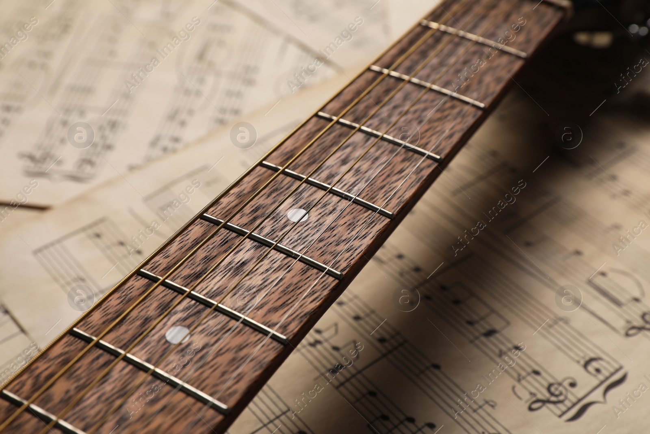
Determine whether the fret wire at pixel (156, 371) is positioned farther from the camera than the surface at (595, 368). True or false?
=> false
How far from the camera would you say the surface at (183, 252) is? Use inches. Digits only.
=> 8
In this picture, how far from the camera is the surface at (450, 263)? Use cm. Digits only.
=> 28
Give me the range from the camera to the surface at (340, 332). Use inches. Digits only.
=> 10
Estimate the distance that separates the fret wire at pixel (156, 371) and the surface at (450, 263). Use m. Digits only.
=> 0.14
